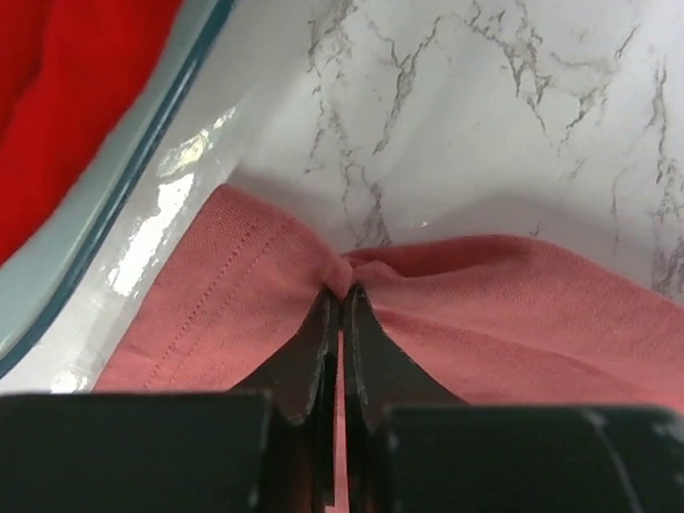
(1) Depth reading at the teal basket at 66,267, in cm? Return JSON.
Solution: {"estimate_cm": 6.9}
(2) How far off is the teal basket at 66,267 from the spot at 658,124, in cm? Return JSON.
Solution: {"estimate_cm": 14.8}
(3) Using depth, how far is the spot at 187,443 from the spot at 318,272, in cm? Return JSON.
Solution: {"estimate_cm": 11.6}
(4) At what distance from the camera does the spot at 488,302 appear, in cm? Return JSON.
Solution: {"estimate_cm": 14.9}
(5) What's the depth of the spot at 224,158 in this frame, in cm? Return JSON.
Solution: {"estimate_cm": 14.1}
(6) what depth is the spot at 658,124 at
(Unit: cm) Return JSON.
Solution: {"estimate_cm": 14.0}
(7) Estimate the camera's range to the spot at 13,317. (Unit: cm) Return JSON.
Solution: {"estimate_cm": 7.1}
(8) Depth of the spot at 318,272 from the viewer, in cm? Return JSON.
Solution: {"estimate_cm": 14.8}
